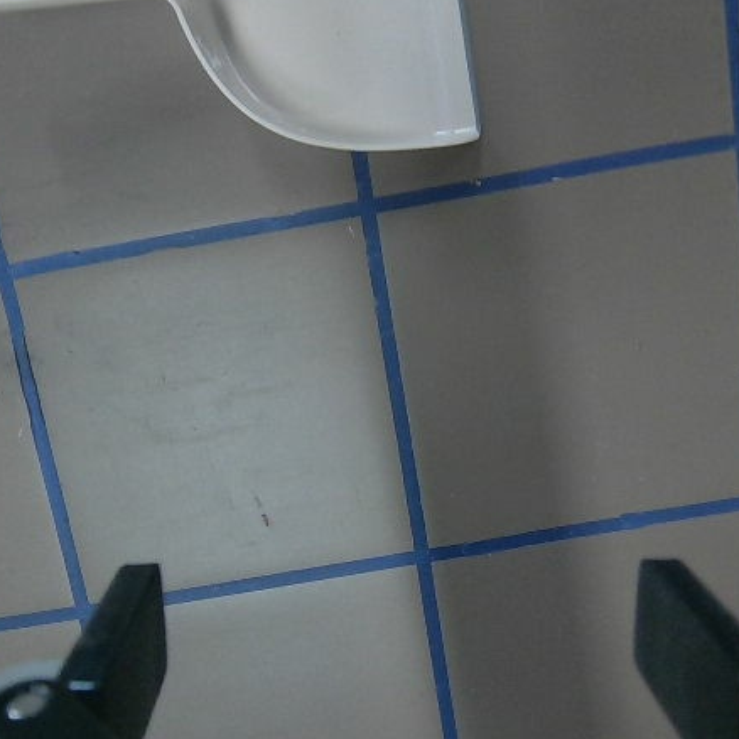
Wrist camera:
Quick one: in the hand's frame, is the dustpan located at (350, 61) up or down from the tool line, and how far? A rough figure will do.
16 cm up.
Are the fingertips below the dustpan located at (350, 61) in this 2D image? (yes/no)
Yes.
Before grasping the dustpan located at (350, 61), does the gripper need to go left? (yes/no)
Yes.
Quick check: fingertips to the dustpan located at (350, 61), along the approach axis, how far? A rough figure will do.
36 cm.
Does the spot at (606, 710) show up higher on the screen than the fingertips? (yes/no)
No.
